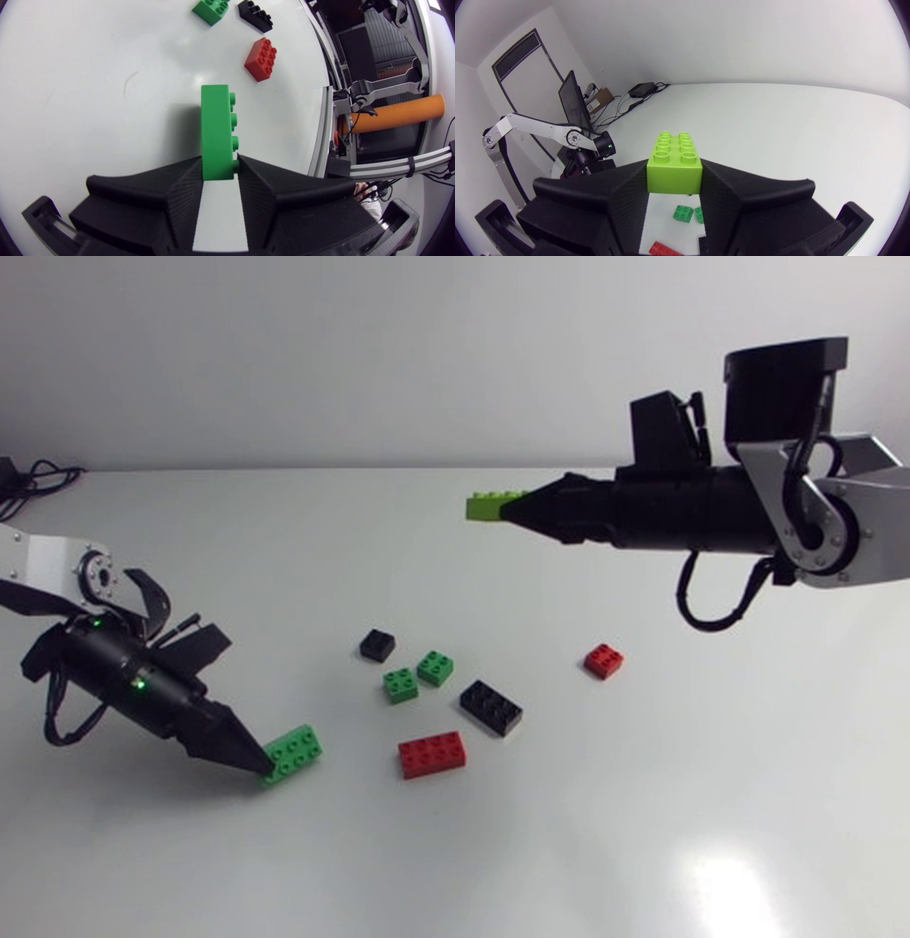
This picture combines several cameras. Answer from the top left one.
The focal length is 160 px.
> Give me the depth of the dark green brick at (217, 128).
107 mm
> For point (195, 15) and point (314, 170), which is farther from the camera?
Point (314, 170)
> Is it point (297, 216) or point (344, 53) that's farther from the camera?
Point (344, 53)
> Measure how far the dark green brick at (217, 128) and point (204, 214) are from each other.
85 mm
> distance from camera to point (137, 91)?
108 mm
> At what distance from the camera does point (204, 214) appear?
127 mm
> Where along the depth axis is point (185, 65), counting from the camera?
139 mm
